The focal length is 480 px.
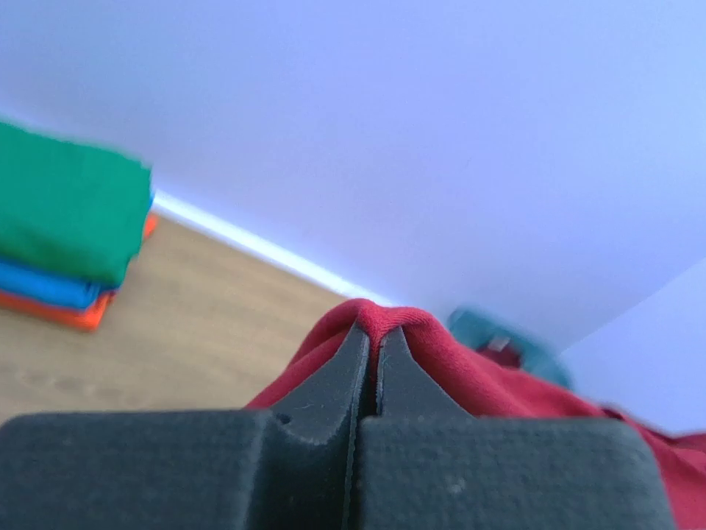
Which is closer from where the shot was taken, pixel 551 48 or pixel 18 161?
pixel 18 161

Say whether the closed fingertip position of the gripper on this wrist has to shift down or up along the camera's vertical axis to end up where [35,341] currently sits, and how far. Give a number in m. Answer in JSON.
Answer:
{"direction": "down", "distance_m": 0.061}

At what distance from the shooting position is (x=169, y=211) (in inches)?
30.35

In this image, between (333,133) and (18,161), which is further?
(333,133)

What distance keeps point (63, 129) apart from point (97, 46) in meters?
0.140

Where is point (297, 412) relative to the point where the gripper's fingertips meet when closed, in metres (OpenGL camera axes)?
(-0.018, -0.003, 0.070)

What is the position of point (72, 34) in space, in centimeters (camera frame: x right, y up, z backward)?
(-34.3, 28.3, -62.3)

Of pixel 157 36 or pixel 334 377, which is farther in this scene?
pixel 157 36

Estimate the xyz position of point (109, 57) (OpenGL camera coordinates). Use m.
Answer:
(-0.308, 0.265, -0.640)

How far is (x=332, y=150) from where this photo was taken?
73.2 cm

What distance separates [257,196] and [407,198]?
24.3 centimetres

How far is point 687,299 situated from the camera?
89.3 cm

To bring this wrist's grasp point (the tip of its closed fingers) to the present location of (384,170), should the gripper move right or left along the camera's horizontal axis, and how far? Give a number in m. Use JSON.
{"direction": "right", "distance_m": 0.043}

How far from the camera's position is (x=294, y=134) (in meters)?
0.715

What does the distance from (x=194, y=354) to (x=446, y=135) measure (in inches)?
18.58

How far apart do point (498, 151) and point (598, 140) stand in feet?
0.522

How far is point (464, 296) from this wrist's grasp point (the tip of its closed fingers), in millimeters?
834

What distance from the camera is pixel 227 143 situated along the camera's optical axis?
2.375 feet

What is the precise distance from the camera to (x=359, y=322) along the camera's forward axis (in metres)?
0.138

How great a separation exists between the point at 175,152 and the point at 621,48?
2.144ft

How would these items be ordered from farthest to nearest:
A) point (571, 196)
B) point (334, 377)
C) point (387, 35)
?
point (571, 196), point (387, 35), point (334, 377)

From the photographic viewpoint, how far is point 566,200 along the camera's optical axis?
799mm

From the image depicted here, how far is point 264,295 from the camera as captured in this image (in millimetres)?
777

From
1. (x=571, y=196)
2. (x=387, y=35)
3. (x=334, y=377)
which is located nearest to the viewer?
(x=334, y=377)

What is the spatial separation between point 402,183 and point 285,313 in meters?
0.280

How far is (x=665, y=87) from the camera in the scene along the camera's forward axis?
0.663m

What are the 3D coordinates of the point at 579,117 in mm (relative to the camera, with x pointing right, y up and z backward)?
(343, 225, -697)
